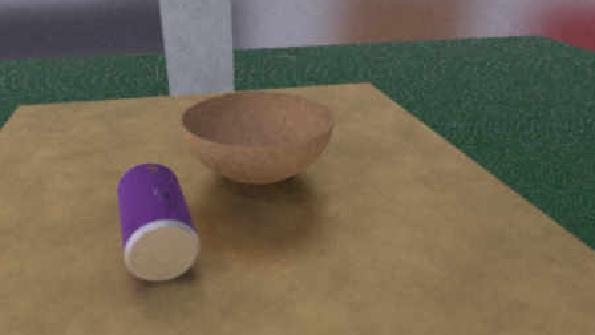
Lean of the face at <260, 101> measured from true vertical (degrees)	10 deg
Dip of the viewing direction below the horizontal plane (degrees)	28 deg
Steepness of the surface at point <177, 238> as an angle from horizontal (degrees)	90 deg
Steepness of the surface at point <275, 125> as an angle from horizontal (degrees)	52 deg
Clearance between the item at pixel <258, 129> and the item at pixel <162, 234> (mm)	38 millimeters
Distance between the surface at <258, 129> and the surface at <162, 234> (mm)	296 millimeters
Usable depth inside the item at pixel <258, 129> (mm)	73 millimeters
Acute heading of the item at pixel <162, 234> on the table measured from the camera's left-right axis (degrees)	68 deg
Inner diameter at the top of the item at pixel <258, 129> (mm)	184 millimeters
